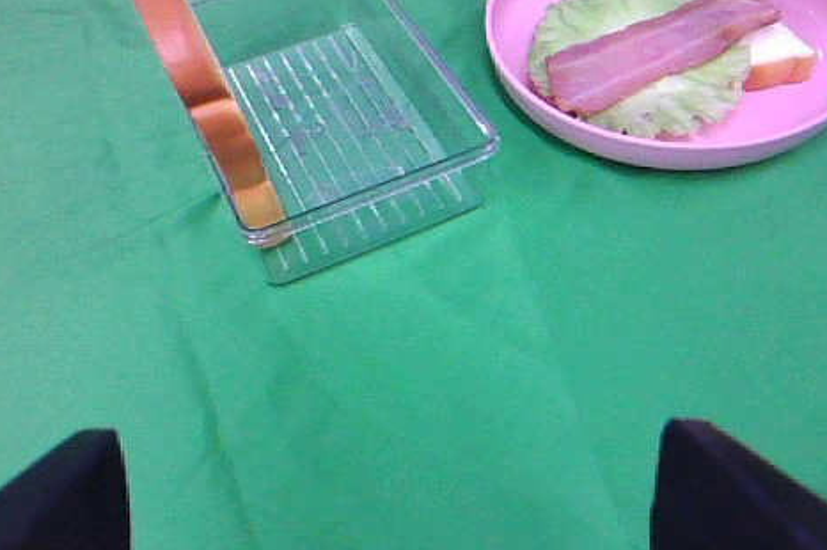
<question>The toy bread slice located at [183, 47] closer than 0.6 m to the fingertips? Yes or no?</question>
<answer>Yes.</answer>
